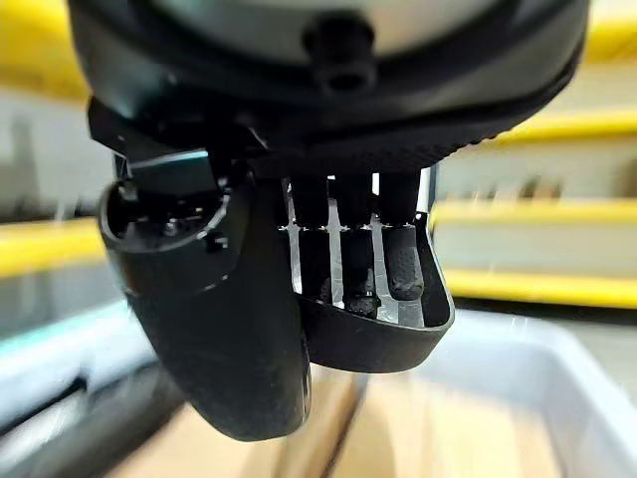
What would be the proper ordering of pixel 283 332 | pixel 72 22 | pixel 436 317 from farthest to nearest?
1. pixel 436 317
2. pixel 283 332
3. pixel 72 22

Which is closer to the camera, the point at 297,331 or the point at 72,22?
the point at 72,22

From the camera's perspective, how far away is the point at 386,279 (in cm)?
11.3

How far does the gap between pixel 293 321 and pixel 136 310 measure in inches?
1.44

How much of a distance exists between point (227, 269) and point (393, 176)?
0.066m

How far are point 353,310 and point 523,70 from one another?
0.077 meters

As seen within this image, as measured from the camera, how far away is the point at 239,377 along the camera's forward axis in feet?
0.255

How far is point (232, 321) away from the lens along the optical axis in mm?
67

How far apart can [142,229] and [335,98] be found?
0.144ft

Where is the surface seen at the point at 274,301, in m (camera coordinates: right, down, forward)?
(-0.010, 0.013, 0.072)

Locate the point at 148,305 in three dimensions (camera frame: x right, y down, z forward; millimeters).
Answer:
(-35, 12, 62)

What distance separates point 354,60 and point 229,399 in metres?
0.085

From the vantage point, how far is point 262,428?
9.1 centimetres

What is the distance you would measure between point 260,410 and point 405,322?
0.182ft

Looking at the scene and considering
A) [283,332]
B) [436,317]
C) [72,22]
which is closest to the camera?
[72,22]

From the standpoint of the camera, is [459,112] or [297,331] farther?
[297,331]

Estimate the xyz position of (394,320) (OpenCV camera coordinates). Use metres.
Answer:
(0.028, 0.025, 0.106)

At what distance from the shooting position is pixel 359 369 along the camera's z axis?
0.337ft

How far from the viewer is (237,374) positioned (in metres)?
0.077

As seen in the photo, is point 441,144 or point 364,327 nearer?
point 441,144

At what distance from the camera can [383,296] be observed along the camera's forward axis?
11.1 centimetres

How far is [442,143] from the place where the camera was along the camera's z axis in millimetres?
64

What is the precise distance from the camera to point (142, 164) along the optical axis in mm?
56
